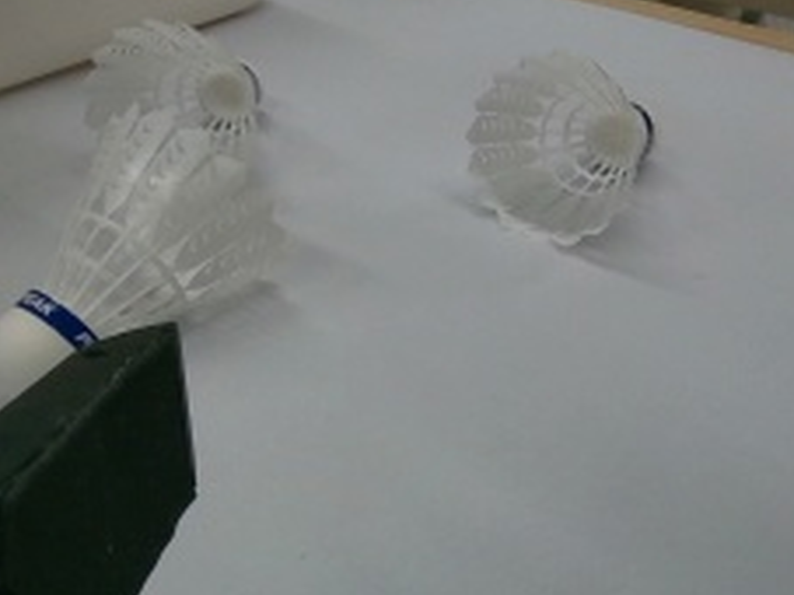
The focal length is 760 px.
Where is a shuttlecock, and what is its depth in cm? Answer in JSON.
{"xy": [561, 134], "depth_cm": 25.8}
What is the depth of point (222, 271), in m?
0.21
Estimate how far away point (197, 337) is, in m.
0.22
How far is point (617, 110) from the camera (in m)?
0.24
